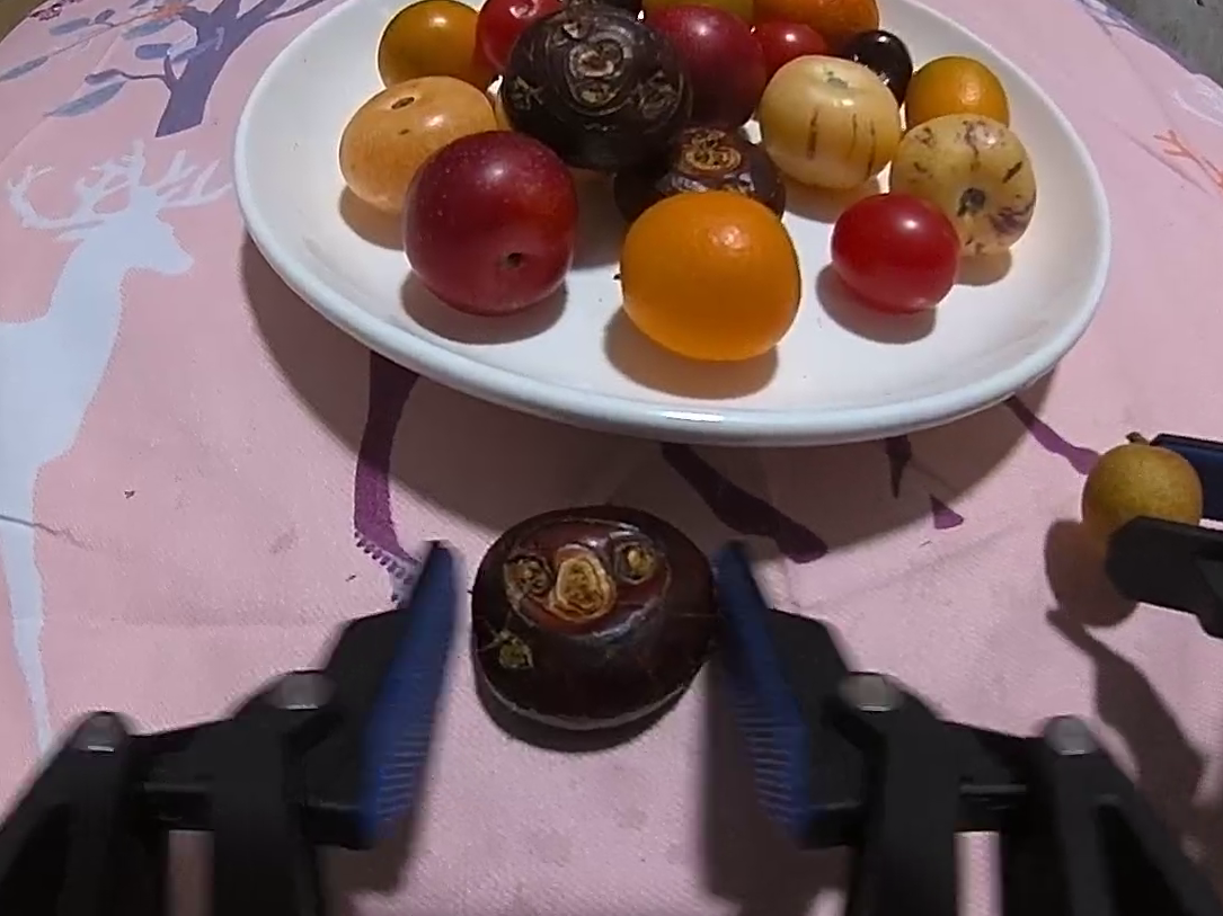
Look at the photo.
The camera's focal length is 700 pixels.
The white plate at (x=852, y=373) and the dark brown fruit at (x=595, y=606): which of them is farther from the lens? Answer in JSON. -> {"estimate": "white plate"}
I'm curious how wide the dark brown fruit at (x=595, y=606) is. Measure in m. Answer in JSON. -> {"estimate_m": 0.039}
